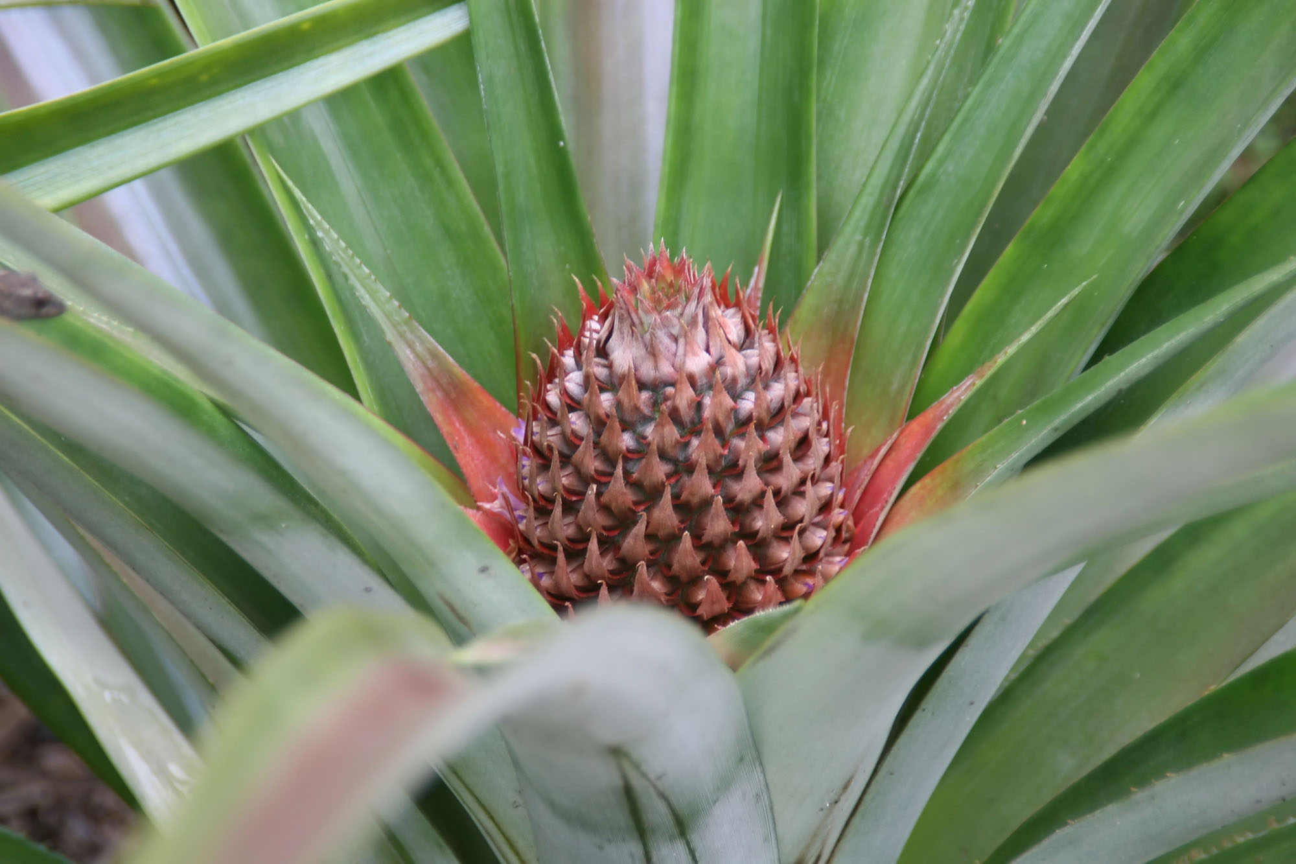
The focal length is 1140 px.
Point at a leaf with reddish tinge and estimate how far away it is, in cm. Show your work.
Pixel: (430, 373)
Endpoints: (277, 165), (508, 481)
Apparent size = sqrt((508 - 277)**2 + (481 - 165)**2) = 391 px
Real size ~ 10.0 cm
Distance from the camera = focal length * real size / apparent size = 1140 * 10.0 / 391 = 29.2 cm
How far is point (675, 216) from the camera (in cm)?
32.8
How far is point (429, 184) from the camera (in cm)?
31.6
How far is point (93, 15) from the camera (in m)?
0.309
